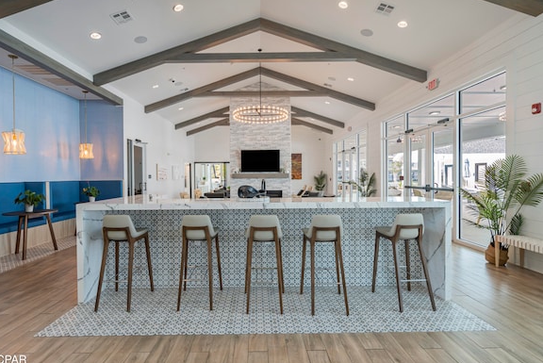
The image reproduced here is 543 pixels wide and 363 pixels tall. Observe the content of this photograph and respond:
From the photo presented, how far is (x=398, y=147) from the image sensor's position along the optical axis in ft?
27.1

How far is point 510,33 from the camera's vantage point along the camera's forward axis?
4.36 metres

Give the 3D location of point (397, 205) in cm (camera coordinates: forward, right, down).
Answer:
(316, 126, 24)

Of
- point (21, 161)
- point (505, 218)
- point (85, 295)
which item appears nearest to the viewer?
point (85, 295)

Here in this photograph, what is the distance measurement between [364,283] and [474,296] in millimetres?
1105

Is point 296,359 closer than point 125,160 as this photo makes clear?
Yes

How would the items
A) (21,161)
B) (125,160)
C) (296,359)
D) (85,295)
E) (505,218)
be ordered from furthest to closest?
(125,160) → (21,161) → (505,218) → (85,295) → (296,359)

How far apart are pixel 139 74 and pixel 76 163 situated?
256cm

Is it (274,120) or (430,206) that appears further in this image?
(274,120)

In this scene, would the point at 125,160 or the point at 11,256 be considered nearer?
the point at 11,256

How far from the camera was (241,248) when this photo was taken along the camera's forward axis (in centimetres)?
361

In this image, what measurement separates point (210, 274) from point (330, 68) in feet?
19.8

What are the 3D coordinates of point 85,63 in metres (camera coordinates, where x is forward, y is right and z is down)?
(5.36, -3.32, -2.10)

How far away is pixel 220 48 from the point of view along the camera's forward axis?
6837 millimetres

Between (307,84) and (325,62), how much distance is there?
167 cm

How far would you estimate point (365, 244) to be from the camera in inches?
145

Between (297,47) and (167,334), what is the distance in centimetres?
628

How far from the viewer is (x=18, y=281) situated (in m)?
3.82

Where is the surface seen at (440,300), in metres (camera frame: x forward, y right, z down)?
(3.29, 1.75, 1.23)

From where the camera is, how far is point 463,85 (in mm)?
5379

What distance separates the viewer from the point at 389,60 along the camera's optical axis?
6189 mm

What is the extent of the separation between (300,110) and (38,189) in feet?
28.5

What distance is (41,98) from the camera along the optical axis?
5871 mm
